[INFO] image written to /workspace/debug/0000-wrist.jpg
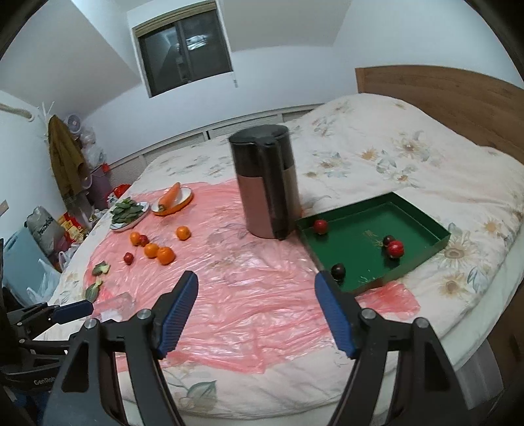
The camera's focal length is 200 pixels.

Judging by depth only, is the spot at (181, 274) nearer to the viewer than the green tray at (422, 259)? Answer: No
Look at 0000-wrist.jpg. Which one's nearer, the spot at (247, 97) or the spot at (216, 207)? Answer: The spot at (216, 207).
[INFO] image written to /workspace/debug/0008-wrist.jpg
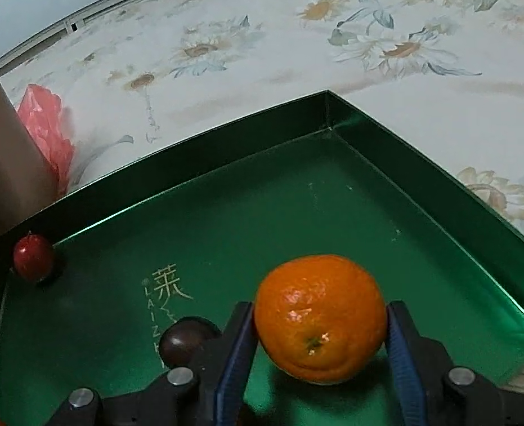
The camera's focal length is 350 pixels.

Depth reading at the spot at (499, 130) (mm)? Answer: I'd say 197 mm.
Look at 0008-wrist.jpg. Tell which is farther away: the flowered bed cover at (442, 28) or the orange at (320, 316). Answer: The flowered bed cover, by depth.
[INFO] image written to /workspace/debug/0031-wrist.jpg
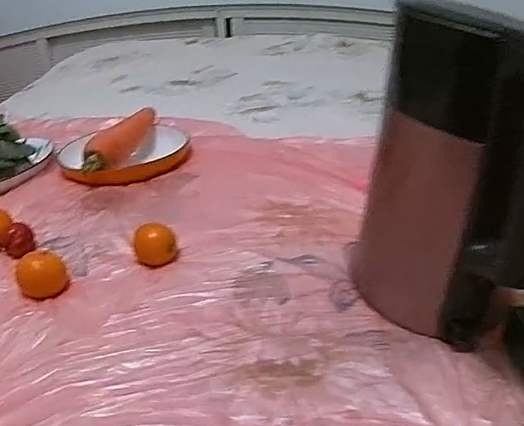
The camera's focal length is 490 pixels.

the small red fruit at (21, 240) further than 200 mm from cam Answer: Yes
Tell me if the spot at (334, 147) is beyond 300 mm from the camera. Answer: Yes
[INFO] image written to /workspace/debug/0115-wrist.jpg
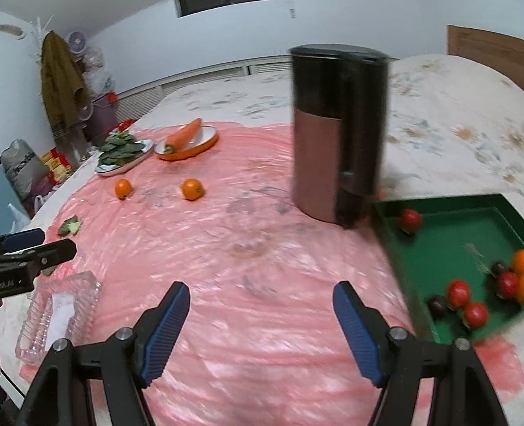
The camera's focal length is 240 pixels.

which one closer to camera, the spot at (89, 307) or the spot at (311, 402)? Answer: The spot at (311, 402), I think.
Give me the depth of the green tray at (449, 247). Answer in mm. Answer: Its depth is about 253 mm.
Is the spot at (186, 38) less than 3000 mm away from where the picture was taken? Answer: Yes
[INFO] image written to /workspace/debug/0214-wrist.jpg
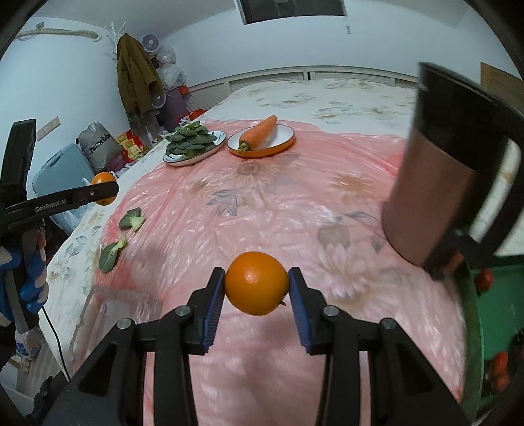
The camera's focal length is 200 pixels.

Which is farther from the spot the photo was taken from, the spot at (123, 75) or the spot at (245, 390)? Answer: The spot at (123, 75) is more distant.
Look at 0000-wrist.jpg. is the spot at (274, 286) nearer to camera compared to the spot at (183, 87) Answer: Yes
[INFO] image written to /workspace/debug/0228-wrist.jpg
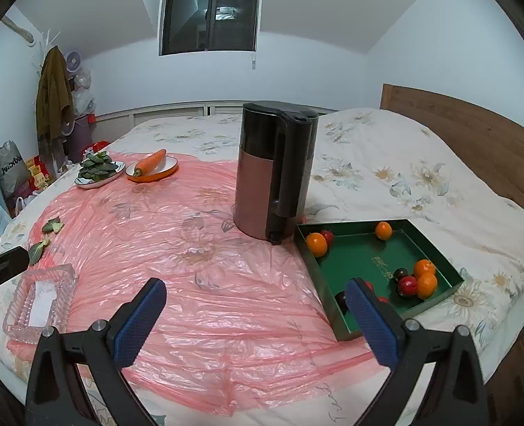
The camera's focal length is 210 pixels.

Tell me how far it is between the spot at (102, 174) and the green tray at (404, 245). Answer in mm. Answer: The distance is about 820 mm.
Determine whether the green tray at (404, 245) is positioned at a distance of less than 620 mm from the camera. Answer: Yes
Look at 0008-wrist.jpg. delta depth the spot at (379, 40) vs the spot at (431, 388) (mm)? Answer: The spot at (379, 40) is farther by 275 mm.
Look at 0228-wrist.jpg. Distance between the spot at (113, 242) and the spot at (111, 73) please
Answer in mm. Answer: 2216 mm
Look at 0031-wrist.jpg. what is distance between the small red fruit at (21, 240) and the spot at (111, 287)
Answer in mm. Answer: Roughly 119 mm.
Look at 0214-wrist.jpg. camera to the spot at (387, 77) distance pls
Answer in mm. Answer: Maybe 1158 mm.
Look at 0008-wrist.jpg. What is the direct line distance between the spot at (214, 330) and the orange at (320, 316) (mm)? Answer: That's roughly 54 mm.
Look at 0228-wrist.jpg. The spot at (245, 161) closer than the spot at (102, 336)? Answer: No
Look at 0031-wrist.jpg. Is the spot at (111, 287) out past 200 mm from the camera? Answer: Yes
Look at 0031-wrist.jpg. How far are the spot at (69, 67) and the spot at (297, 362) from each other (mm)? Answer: Close to 1207 mm.
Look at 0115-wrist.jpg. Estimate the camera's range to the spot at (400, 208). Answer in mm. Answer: I'd estimate 305 mm.
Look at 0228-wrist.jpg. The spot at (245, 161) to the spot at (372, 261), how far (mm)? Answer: ~285 mm
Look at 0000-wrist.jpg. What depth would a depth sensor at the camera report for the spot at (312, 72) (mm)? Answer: That's 1669 mm.
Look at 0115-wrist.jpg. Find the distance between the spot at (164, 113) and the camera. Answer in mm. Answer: It's about 931 mm away.
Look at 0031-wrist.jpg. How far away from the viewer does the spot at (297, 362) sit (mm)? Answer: 298 mm or so.
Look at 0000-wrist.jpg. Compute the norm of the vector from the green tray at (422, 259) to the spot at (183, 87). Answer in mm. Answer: I get 2244 mm.
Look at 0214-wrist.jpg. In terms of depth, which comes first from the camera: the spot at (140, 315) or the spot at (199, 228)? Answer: The spot at (140, 315), it seems.
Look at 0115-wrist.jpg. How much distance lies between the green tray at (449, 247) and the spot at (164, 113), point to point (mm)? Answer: Straight line: 1068 mm.
